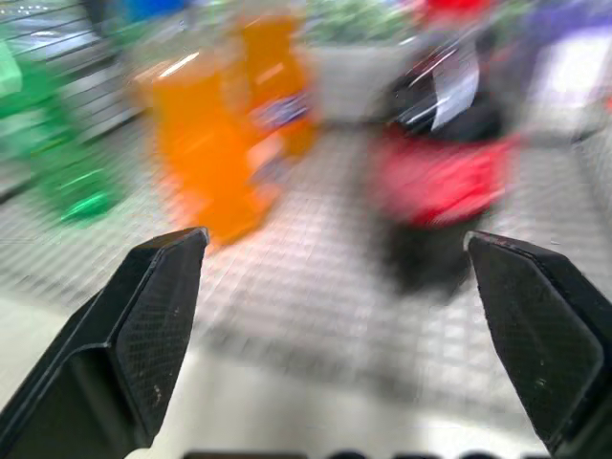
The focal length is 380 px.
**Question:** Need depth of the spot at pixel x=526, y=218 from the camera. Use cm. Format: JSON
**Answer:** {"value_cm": 24.8}

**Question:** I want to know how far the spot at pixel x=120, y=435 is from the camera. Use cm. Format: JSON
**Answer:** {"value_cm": 6.4}

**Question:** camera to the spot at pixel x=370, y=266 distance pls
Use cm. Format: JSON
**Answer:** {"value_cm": 23.4}

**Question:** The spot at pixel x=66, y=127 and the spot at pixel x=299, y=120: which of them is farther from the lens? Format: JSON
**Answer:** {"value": "spot at pixel x=299, y=120"}

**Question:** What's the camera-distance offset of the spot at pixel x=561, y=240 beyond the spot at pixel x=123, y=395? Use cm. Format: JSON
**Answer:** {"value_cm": 16.5}

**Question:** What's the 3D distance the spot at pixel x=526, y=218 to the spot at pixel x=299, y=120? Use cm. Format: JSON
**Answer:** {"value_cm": 20.1}

